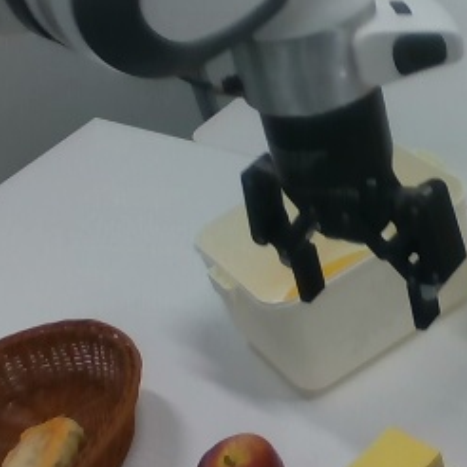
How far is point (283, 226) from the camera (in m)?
0.769
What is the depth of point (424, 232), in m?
0.680
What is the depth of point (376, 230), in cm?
70.0
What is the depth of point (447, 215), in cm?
69.0
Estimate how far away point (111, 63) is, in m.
0.560
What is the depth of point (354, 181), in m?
0.673
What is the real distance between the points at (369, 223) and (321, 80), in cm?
10.9
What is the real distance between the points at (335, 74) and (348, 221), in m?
0.107
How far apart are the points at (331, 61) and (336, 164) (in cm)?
6.7
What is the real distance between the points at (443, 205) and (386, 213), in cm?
3.5
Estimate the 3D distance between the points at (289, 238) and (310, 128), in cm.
12.1
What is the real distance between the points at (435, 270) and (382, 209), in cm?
4.9
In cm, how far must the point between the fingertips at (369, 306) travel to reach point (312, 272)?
4.7
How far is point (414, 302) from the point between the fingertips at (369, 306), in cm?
5.3
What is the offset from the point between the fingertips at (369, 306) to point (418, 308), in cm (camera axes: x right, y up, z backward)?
3.1, 0.4, 4.2
